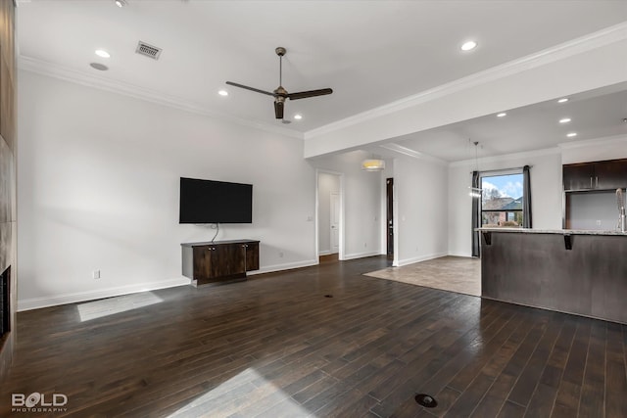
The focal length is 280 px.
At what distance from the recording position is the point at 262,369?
7.50 ft

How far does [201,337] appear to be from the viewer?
9.52 ft

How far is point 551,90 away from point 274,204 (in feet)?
16.1

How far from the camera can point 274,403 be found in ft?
6.12

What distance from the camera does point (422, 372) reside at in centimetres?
225

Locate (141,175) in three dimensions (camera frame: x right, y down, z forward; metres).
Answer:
(-2.80, -0.54, 4.51)

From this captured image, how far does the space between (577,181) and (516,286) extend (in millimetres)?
4489

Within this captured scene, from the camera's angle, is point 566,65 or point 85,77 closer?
point 566,65

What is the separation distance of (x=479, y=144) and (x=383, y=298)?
16.7 ft

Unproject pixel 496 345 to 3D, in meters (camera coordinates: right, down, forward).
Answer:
(1.82, 1.36, 2.75)

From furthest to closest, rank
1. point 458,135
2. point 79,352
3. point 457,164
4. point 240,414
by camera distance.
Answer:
point 457,164
point 458,135
point 79,352
point 240,414

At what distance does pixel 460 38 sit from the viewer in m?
3.07

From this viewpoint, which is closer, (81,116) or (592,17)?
(592,17)

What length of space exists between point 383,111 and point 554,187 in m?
5.84

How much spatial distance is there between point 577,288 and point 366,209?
5.30 metres

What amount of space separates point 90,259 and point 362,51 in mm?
4754

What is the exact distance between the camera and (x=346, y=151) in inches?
236

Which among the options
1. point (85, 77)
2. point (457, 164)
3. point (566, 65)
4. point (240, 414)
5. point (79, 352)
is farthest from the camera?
point (457, 164)

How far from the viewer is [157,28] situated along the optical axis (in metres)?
2.98

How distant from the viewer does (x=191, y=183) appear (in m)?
4.86

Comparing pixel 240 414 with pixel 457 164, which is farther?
pixel 457 164

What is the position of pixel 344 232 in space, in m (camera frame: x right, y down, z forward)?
(0.87, 0.67, 7.82)

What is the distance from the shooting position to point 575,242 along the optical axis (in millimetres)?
3729
